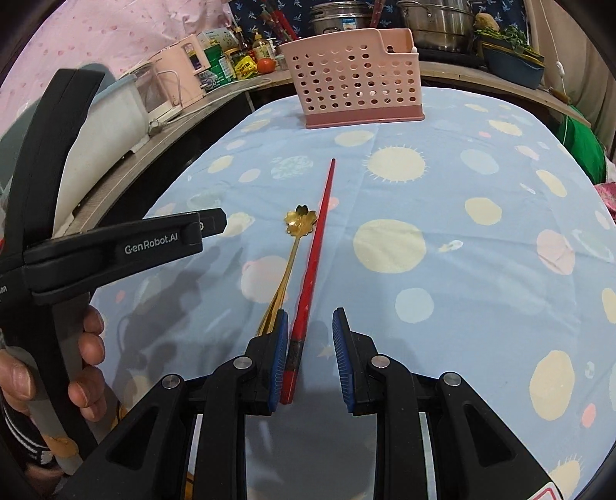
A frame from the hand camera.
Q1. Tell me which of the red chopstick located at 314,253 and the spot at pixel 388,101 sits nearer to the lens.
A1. the red chopstick located at 314,253

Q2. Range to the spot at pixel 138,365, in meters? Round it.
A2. 0.16 meters

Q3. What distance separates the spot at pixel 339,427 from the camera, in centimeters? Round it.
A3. 10 centimeters

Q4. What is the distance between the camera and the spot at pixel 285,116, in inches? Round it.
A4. 16 inches

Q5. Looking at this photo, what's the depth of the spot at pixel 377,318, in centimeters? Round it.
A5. 14 centimeters

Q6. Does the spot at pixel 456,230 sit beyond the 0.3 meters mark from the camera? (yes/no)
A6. no

